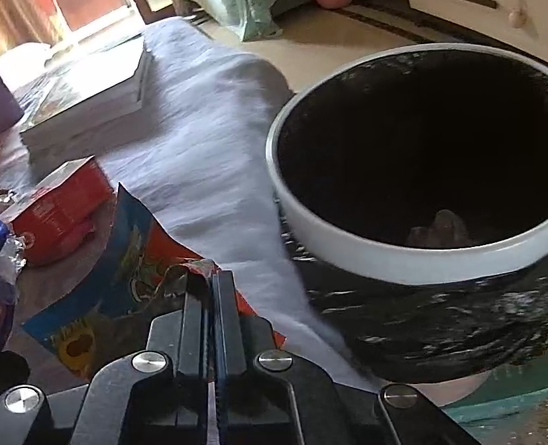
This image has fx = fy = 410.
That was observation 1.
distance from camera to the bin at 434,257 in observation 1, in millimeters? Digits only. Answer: 142
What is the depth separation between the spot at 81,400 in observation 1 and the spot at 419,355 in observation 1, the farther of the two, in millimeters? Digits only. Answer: 95
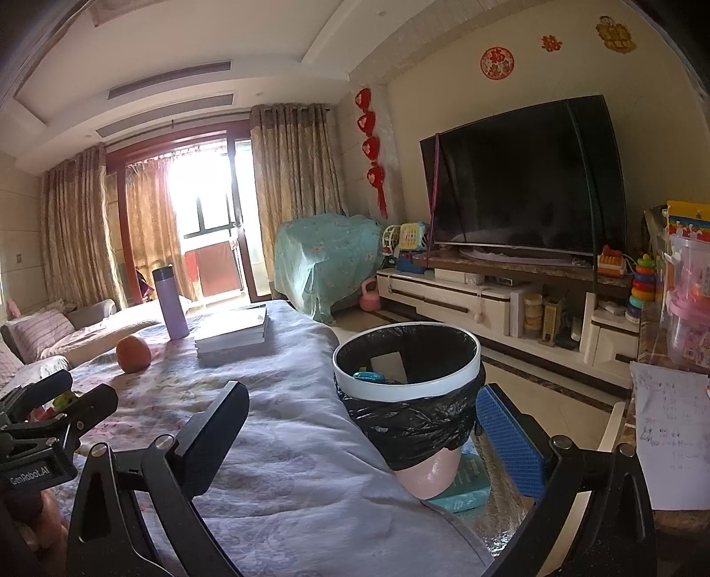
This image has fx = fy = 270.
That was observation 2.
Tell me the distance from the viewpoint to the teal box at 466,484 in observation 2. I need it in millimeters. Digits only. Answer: 323
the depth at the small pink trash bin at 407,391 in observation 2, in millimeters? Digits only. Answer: 246
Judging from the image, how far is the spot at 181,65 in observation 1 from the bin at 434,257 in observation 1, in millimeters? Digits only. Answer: 348
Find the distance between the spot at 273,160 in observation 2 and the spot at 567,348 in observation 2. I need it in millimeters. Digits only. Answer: 2666
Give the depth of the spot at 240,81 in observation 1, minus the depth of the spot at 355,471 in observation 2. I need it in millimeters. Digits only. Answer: 144
